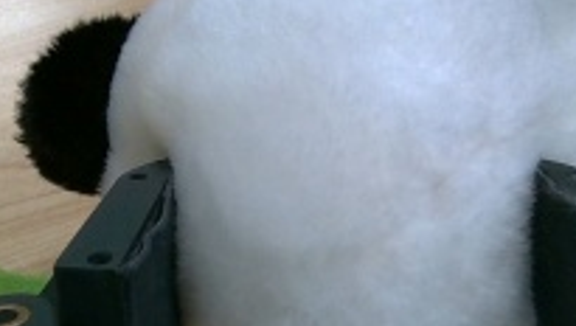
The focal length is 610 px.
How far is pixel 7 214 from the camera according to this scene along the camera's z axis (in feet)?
0.55

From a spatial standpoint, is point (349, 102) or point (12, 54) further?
point (12, 54)

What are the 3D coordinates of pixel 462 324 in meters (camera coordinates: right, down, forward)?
(0.028, 0.026, 0.097)

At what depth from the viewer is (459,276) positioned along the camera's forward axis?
0.316 ft

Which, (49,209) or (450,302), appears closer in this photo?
(450,302)

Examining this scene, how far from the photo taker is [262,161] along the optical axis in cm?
10.5

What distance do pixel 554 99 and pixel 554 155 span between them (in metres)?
0.01

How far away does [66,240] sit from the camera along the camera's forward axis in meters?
0.17

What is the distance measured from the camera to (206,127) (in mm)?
105

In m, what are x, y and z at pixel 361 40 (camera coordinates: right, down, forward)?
(0.013, -0.021, 0.107)

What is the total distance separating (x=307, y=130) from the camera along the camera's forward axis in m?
0.10

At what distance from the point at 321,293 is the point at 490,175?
3.3 centimetres

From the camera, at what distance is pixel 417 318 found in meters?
0.10

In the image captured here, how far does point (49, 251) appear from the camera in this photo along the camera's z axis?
0.16 metres

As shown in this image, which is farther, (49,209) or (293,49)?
(49,209)

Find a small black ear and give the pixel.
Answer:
(68, 119)

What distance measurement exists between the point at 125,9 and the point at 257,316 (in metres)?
0.17

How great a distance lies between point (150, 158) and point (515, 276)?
0.07m
